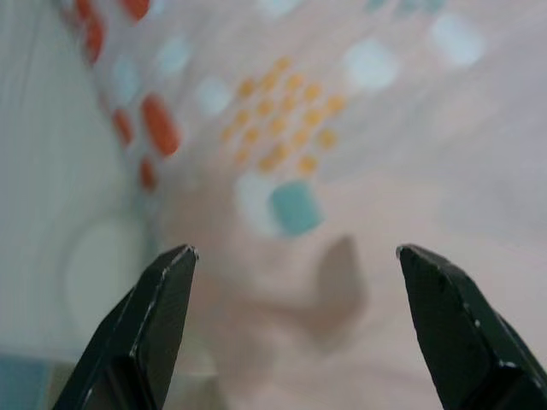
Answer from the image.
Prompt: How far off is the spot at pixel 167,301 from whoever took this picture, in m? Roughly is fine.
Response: I'd estimate 0.08 meters.

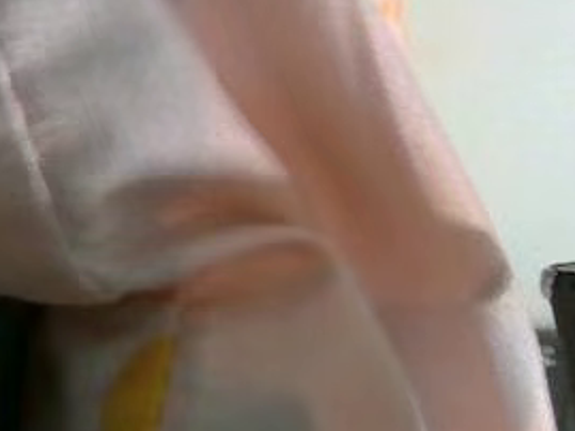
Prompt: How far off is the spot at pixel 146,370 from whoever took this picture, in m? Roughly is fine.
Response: I'd estimate 0.09 meters.

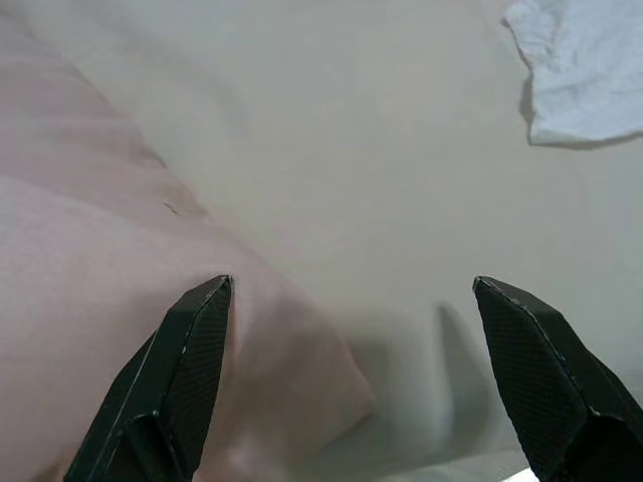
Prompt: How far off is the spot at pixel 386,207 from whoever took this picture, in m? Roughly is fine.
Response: I'd estimate 0.16 meters.

